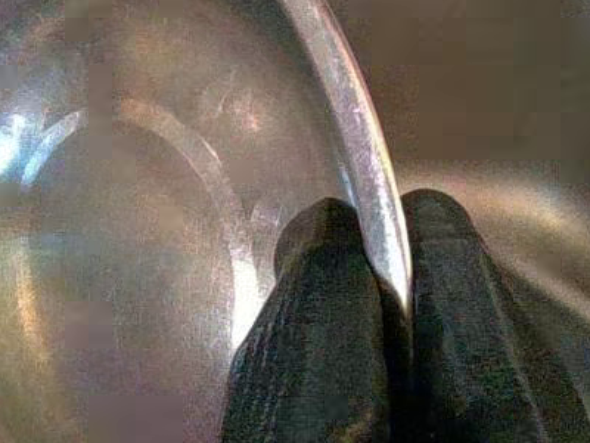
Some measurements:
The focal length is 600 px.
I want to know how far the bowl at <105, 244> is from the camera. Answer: 140 mm.
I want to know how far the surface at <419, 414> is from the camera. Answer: 65 mm.
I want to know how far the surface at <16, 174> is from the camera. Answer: 156 mm.
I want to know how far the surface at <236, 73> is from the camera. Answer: 115 mm.
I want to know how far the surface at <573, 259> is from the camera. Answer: 296 mm.
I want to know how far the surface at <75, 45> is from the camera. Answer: 139 mm.
